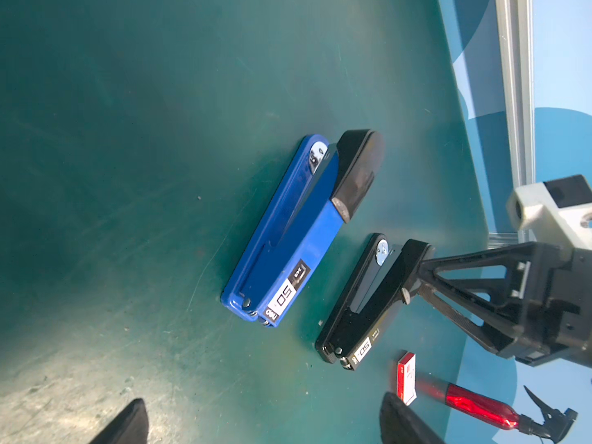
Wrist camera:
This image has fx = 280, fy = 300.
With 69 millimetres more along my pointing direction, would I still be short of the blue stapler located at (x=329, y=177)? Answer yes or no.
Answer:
Yes
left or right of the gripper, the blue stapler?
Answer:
Right
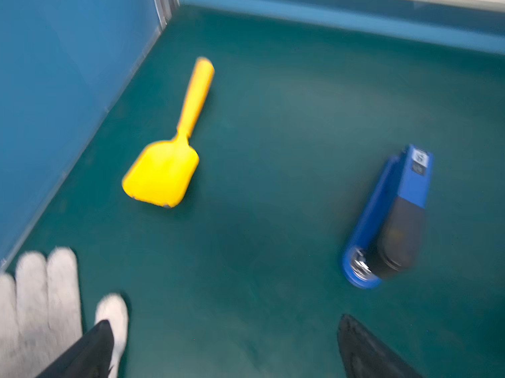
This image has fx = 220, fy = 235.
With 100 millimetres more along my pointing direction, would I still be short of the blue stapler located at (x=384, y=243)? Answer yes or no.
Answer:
No
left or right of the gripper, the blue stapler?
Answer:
Right
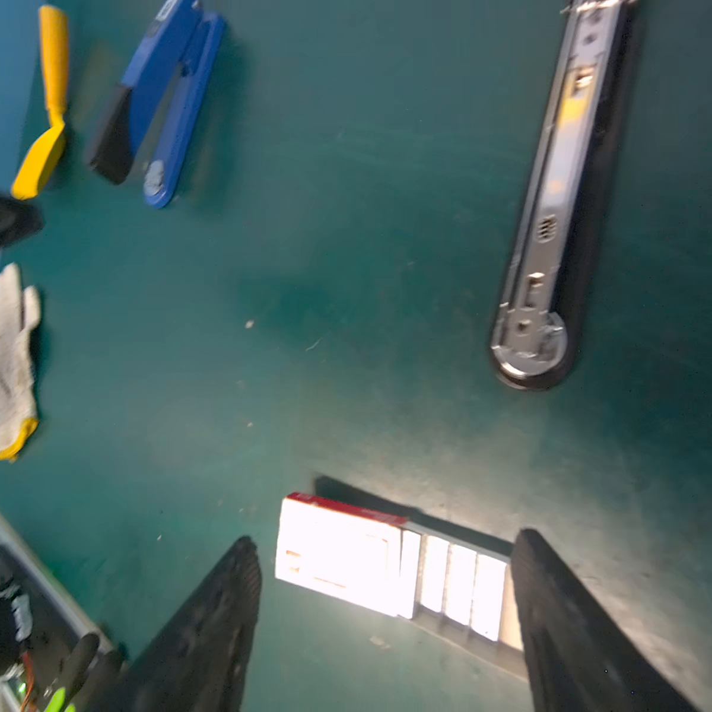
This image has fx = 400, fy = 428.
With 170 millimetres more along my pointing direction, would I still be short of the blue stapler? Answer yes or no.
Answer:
Yes
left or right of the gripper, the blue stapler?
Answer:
Left
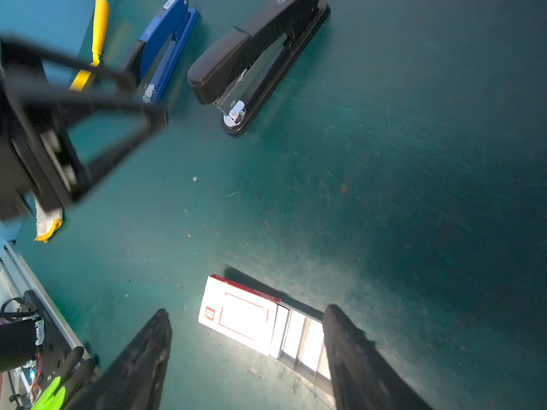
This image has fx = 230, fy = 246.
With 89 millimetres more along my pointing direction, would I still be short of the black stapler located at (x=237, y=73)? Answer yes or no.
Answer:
Yes
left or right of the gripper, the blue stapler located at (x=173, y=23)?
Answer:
Left
